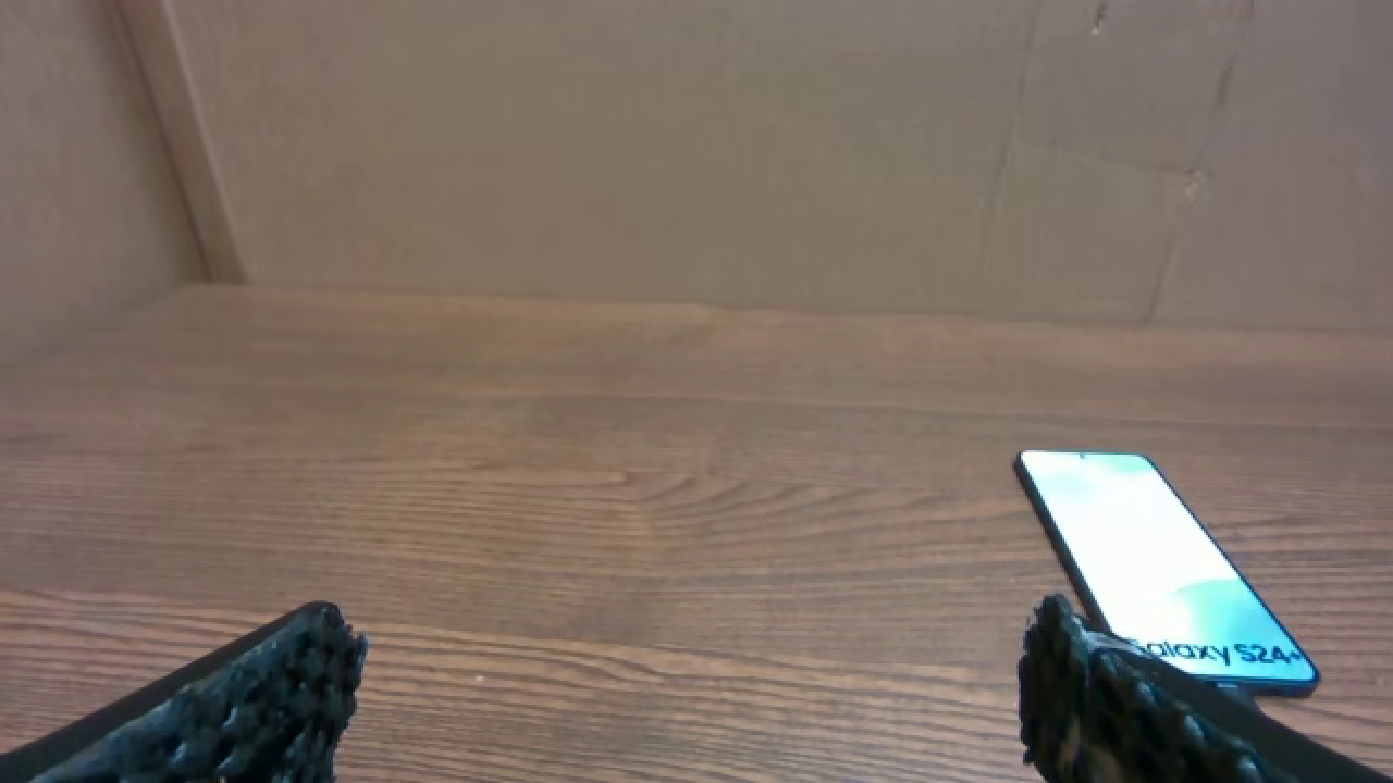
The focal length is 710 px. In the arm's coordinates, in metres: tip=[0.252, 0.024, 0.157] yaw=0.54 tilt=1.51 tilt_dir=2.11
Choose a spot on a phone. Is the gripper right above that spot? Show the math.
Phone: pixel (1159, 566)
Spot straight below the gripper: below the picture
Gap right in the picture ~ 0.222 m
Gap up in the picture ~ 0.184 m
Picture right, in the arm's axes = (cos(yaw), sin(yaw)) = (cos(0.54), sin(0.54)) = (0.858, 0.514)
Picture up, in the arm's axes = (-sin(yaw), cos(yaw)) = (-0.514, 0.858)
Move = gap right * picture right + gap up * picture up = 0.222 * (0.858, 0.514) + 0.184 * (-0.514, 0.858) = (0.096, 0.272) m
Target = tip + move = (0.252, 0.024) + (0.096, 0.272) = (0.348, 0.296) m
Length of the move = sqrt(0.096**2 + 0.272**2) = 0.288 m
Lined up (within 0.02 m)? 0.288 >= 0.02, so no
